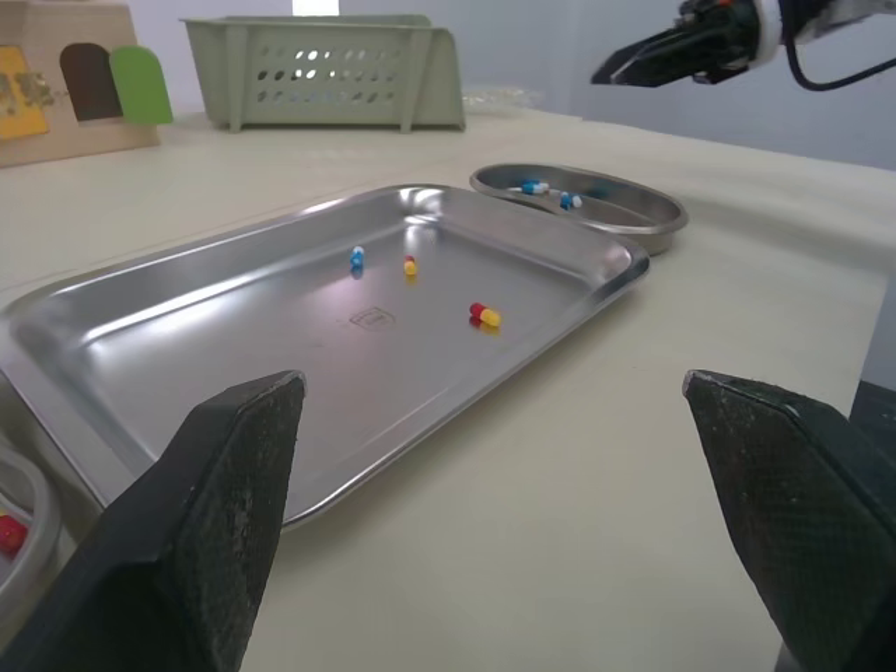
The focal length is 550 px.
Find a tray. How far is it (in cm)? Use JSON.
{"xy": [119, 349], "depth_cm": 26.8}
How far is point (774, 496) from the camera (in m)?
0.076
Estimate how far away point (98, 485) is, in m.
0.164
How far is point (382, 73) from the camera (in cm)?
64.2
